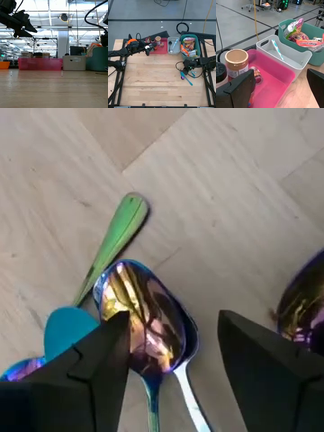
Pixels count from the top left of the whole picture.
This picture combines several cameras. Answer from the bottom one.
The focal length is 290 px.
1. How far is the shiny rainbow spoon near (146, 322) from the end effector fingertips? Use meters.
0.011 metres
